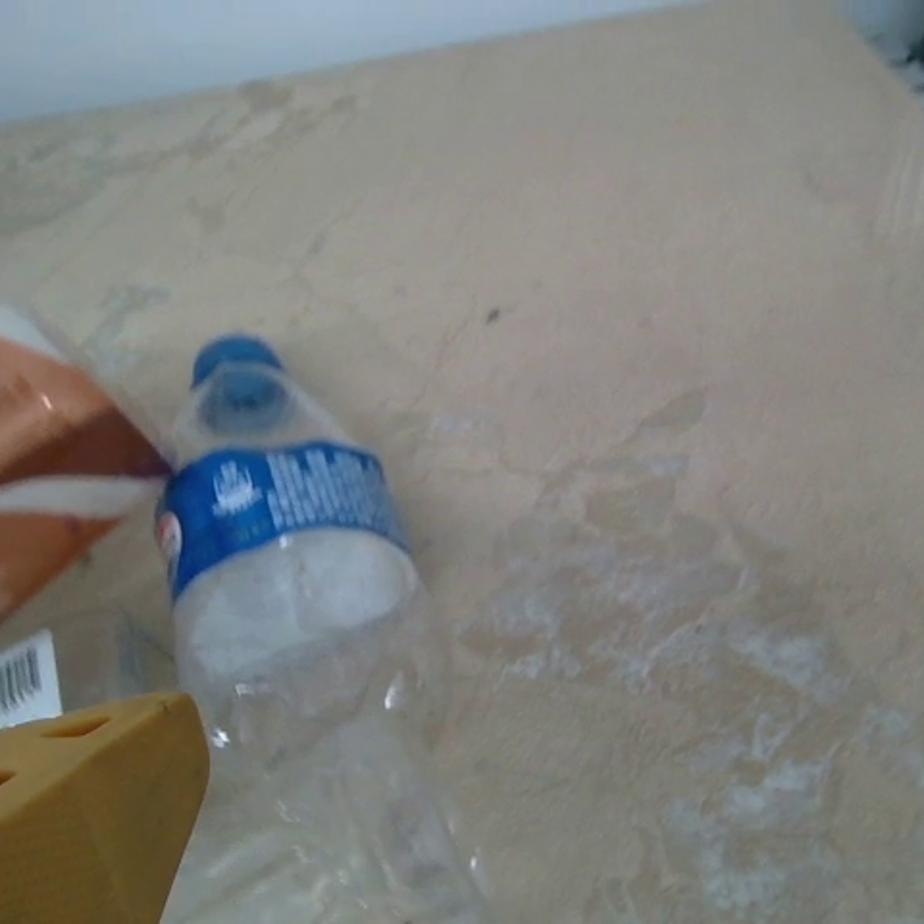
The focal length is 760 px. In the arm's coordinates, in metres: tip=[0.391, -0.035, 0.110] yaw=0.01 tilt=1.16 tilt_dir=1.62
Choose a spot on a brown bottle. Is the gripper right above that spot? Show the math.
Brown bottle: pixel (41, 480)
Where the gripper would land: (621, 888)
Gap right in the picture ≈ -0.123 m
Gap up in the picture ≈ 0.067 m
Picture right, in the arm's axes = (cos(yaw), sin(yaw)) = (cos(0.01), sin(0.01)) = (1.000, 0.010)
Picture up, in the arm's axes = (-sin(yaw), cos(yaw)) = (-0.010, 1.000)
Move = gap right × picture right + gap up × picture up = -0.123 × (1.000, 0.010) + 0.067 × (-0.010, 1.000) = (-0.124, 0.066) m
New position = tip + move = (0.391, -0.035) + (-0.124, 0.066) = (0.267, 0.031) m
Length of the move = √((-0.124)² + 0.066²) = 0.140 m
Lined up (within 0.02 m)? 0.140 ≥ 0.02, so no
